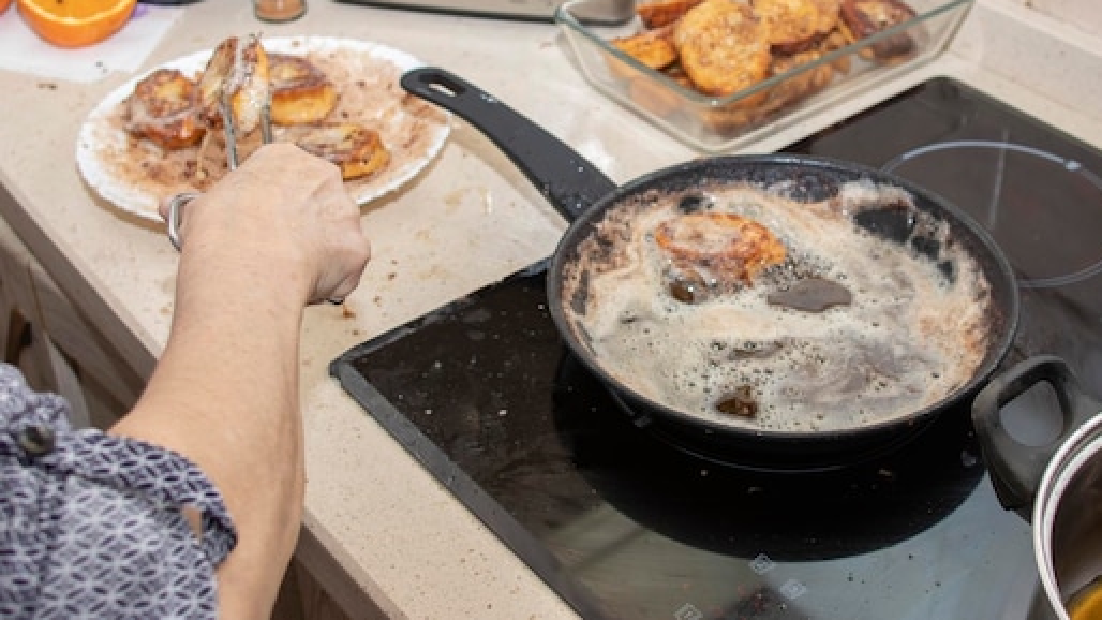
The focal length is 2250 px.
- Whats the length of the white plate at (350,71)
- Roughly 0.24 m at its longest.
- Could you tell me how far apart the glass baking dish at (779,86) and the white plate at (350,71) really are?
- I get 0.30 m.
